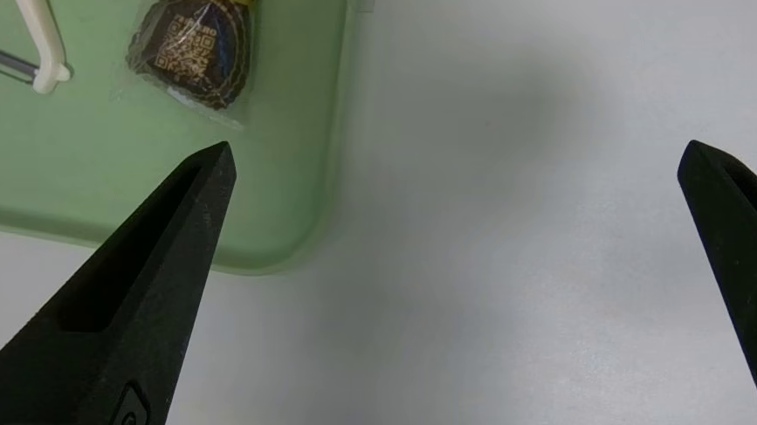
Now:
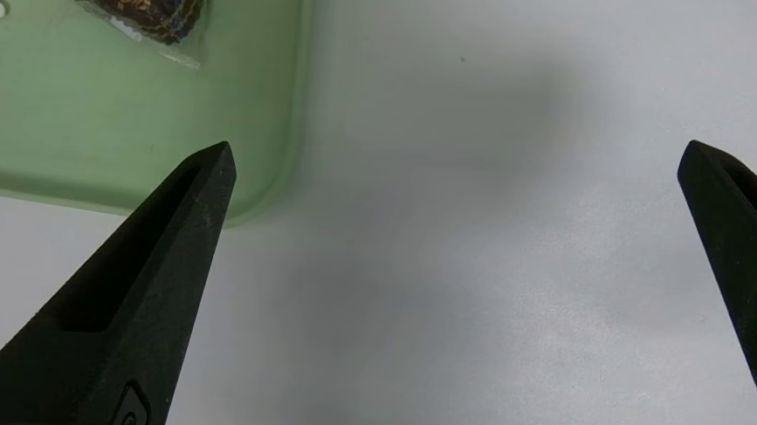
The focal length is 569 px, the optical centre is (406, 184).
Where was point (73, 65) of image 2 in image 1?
[129, 124]
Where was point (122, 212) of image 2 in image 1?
hidden
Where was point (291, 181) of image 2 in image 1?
[324, 233]
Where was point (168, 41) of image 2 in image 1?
[216, 107]
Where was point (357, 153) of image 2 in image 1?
[386, 209]
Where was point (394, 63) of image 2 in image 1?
[421, 127]
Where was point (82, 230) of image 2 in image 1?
hidden
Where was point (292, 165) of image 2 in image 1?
[326, 219]
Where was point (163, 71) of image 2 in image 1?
[210, 131]
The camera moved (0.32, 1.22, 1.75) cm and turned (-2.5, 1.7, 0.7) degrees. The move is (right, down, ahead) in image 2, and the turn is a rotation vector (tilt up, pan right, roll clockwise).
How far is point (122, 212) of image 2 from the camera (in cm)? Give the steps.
Same point in image 1: hidden, so can't triangulate
Depth by eye: about 22.3 cm
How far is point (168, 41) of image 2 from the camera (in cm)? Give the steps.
Same point in image 1: (216, 107)
Lens distortion: small
With the camera's turn undone = (216, 107) rotated by (2.5, -1.7, -0.7) degrees = (195, 83)
Disparity in y = 83 - 41 = 42 px
Pixels from centre = 83 - 184 = -101 px
Depth = (focal length * move down - pixels from centre * move ahead) / disparity = (569 * 1.22 - (-101) * 1.75) / 42 = (694.18 - (-176.75)) / 42 = 870.93 / 42 = 20.7 cm
